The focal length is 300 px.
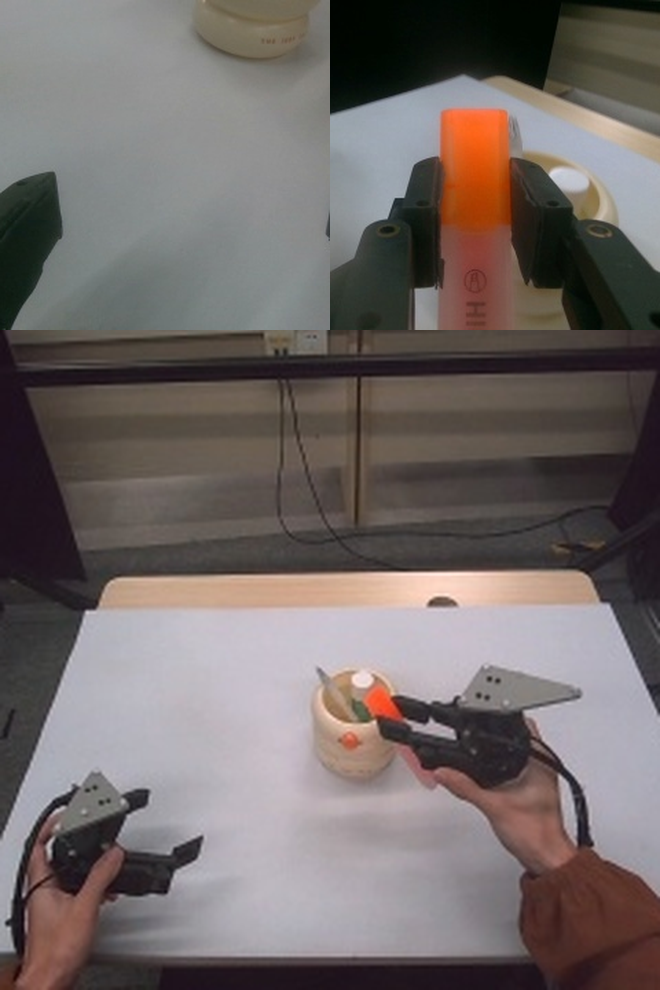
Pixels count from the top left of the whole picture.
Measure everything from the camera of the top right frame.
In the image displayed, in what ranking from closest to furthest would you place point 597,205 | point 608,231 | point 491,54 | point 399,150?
point 608,231 → point 597,205 → point 399,150 → point 491,54

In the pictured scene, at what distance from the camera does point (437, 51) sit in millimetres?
955

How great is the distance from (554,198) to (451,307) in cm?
4.0

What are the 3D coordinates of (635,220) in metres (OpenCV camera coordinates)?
(0.133, 0.054, 0.312)

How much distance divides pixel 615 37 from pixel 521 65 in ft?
1.56

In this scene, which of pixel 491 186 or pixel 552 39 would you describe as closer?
pixel 491 186

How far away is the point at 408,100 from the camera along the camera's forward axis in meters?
0.51

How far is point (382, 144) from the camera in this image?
1.303ft

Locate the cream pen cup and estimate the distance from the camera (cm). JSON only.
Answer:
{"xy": [590, 199], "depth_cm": 19.5}

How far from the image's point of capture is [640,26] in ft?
4.42

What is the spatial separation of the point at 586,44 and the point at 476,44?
71.0cm

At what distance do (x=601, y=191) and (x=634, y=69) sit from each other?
4.651ft

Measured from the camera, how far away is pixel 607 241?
67 mm

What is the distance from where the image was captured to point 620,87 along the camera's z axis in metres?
1.50

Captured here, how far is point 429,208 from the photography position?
0.07 meters

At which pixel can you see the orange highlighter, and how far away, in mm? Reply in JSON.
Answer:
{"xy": [474, 207], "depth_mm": 82}

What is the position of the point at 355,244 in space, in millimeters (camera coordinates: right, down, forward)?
(-129, 74, 261)

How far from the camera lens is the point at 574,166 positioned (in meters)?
0.21

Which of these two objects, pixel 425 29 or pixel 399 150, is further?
pixel 425 29
